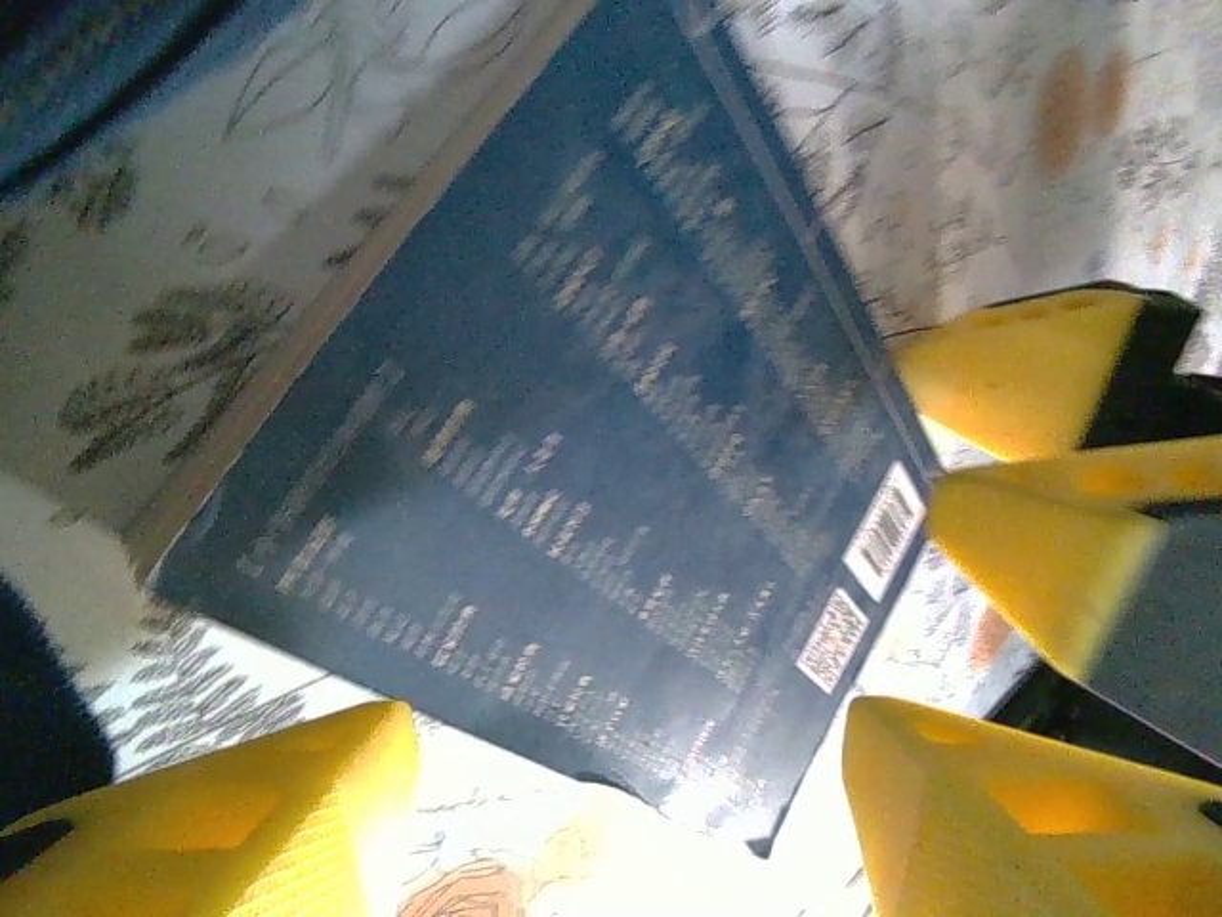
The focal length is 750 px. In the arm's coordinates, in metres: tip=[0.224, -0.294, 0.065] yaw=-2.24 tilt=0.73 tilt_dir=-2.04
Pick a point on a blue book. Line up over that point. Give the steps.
Blue book: pixel (583, 495)
Where the gripper would land: (468, 612)
Offset right in the picture ~ 0.024 m
Offset up in the picture ~ 0.014 m
Picture right, in the arm's axes = (cos(yaw), sin(yaw)) = (cos(-2.24), sin(-2.24)) = (-0.620, -0.784)
Picture up, in the arm's axes = (-sin(yaw), cos(yaw)) = (0.784, -0.620)
Move = offset right * picture right + offset up * picture up = 0.024 * (-0.620, -0.784) + 0.014 * (0.784, -0.620) = (-0.004, -0.027) m
Target = tip + move = (0.224, -0.294) + (-0.004, -0.027) = (0.220, -0.321) m
Distance to move = sqrt((-0.004)**2 + (-0.027)**2) = 0.027 m
Already lined up (within 0.02 m)? 0.027 >= 0.02, so no
